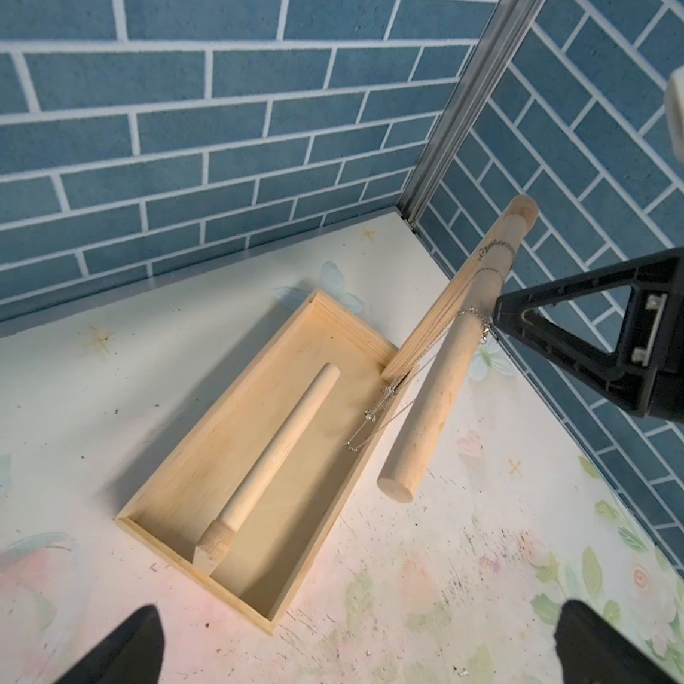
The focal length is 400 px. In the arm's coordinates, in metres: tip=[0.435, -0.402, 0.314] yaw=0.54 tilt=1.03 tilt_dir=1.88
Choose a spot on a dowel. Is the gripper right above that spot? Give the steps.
Dowel: at (215, 540)
Where the gripper would land: (233, 620)
Gap right in the image ≈ -0.030 m
Gap up in the image ≈ 0.035 m
Image right, in the arm's axes = (cos(yaw), sin(yaw)) = (cos(0.54), sin(0.54)) = (0.858, 0.514)
Image up, in the arm's axes = (-sin(yaw), cos(yaw)) = (-0.514, 0.858)
Move = gap right × image right + gap up × image up = -0.030 × (0.858, 0.514) + 0.035 × (-0.514, 0.858) = (-0.044, 0.015) m
New position = tip + move = (0.435, -0.402) + (-0.044, 0.015) = (0.391, -0.387) m
Length of the move = √((-0.044)² + 0.015²) = 0.046 m
Lined up (within 0.02 m)? 0.046 ≥ 0.02, so no
